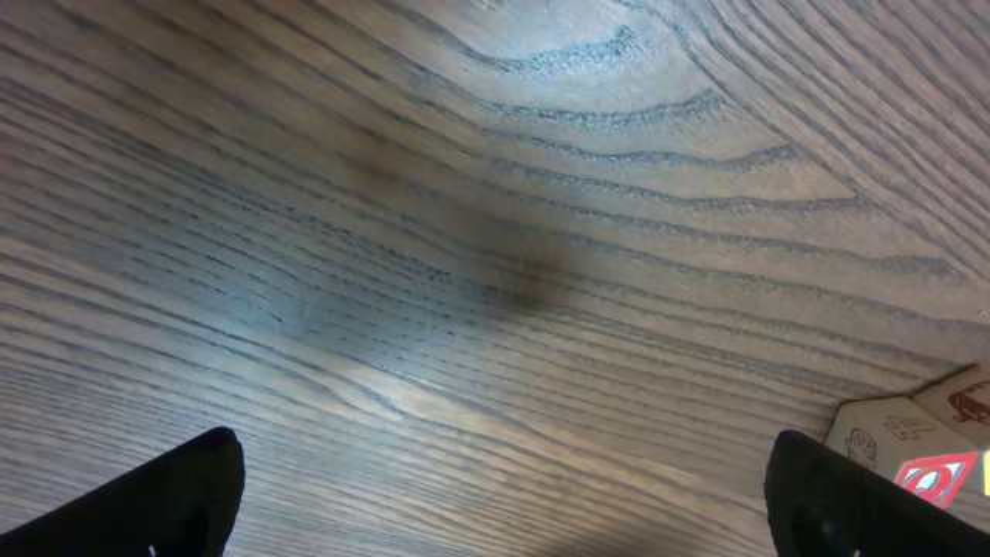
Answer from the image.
**Question:** Compared with the jaws, is the red-faced cube at (885, 433) on the left or the right?
**Answer:** My answer: right.

**Question:** how far forward along the gripper's axis is the red-faced cube at (885, 433) relative to the finger tips
Answer in cm.
**Answer:** Still 7.1 centimeters.

